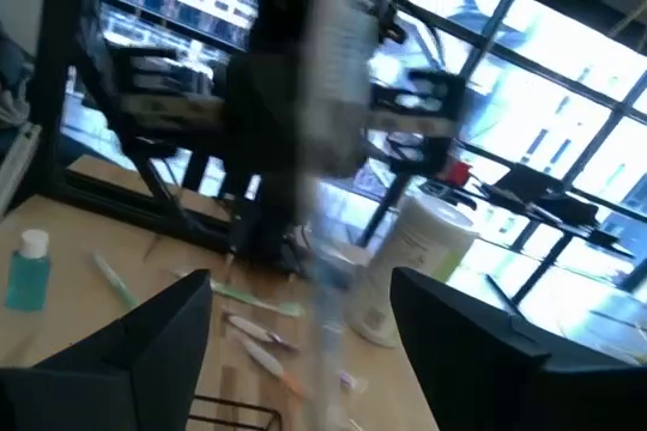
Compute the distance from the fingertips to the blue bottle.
36.4 cm
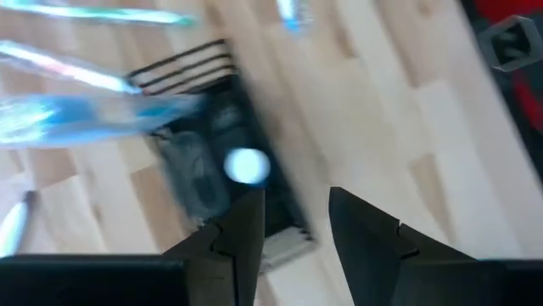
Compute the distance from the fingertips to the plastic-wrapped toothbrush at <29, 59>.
31.6 cm
